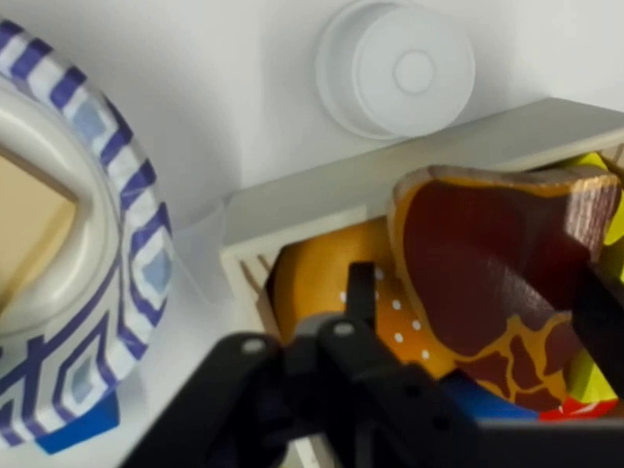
Which of these two is further from the camera: the small white cup at 412,70, pixel 381,378?
1: the small white cup at 412,70
2: pixel 381,378
1
Range to the blue-and-white patterned bowl at 101,144?
1: 75 mm
2: 115 mm
3: 274 mm
4: 178 mm
4
Let me know the depth of pixel 308,366.
1: 179 mm
2: 271 mm
3: 410 mm
4: 118 mm
4
Could you tell me how far apart the blue-and-white patterned bowl at 101,144 and the small white cup at 412,70 really are?
1: 95 mm
2: 58 mm
3: 21 mm
4: 35 mm
1
How far is pixel 328,93 from me, looking through this camera?
1: 298 mm
2: 196 mm
2
How far does pixel 308,366 sit from pixel 328,93?
1: 346 mm
2: 109 mm
3: 61 mm
4: 194 mm
2
